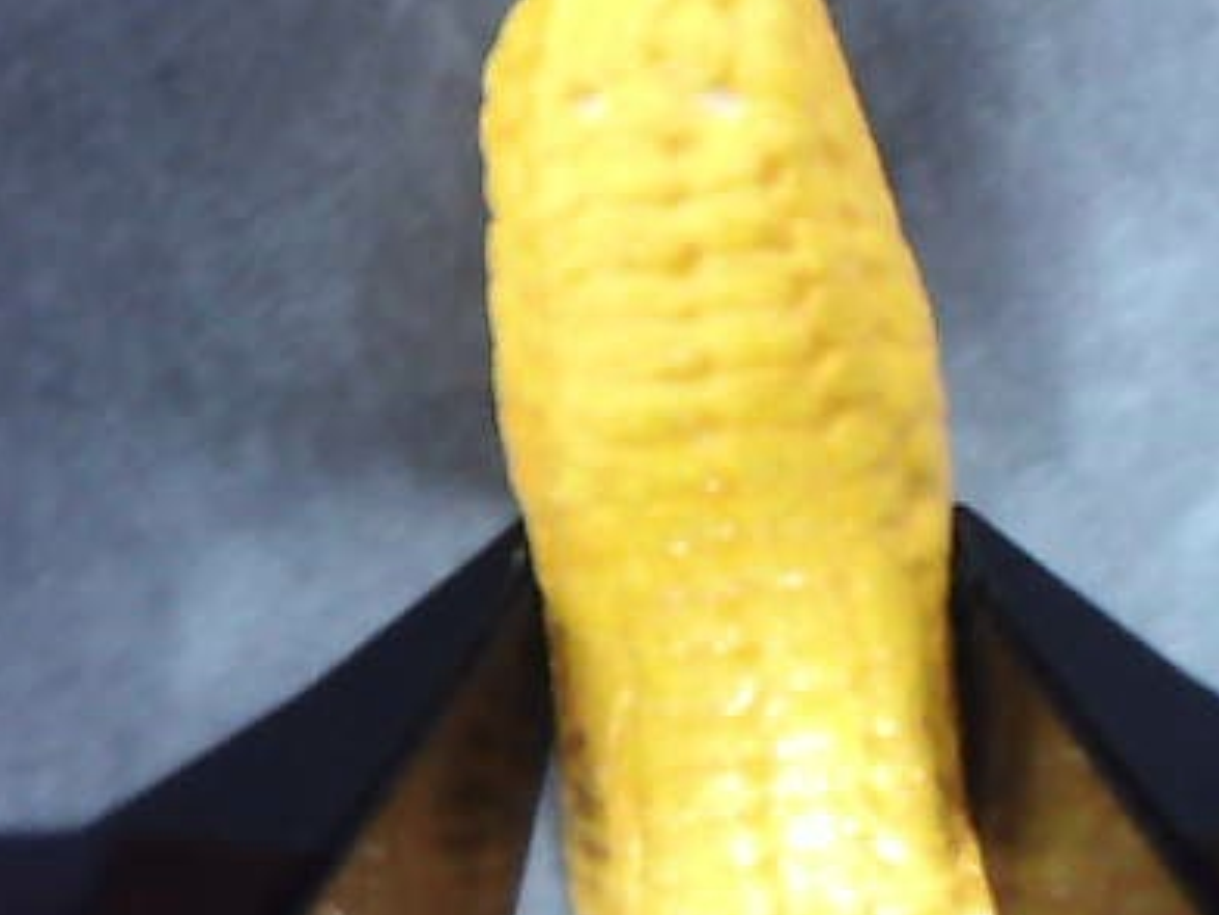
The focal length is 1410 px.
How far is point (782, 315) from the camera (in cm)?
11.6
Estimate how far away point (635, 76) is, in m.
0.117
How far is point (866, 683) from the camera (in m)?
0.119
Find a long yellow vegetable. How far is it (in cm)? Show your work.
Pixel: (716, 378)
Edge pixels: (510, 471), (942, 417)
Apparent size = √((942 - 510)² + (471 - 417)²) = 435 px
Real size ≈ 3.9 cm
Depth = focal length × real size / apparent size = 1410 × 3.9 / 435 = 12.6 cm
